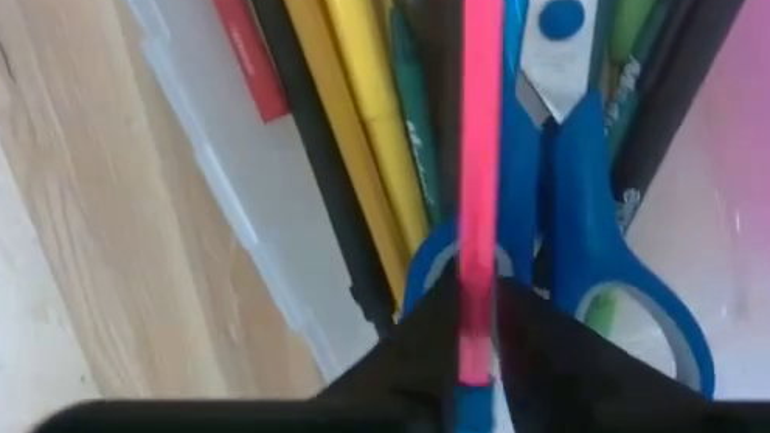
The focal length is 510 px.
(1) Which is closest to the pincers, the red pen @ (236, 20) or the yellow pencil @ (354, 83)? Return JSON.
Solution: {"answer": "yellow pencil"}
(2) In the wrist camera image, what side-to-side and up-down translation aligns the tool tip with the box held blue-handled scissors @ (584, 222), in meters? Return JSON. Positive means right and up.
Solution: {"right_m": 0.026, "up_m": 0.011}
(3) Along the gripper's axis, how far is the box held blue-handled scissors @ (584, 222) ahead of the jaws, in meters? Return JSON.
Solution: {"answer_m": 0.014}
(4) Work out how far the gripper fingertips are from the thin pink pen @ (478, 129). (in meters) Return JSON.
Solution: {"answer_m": 0.036}
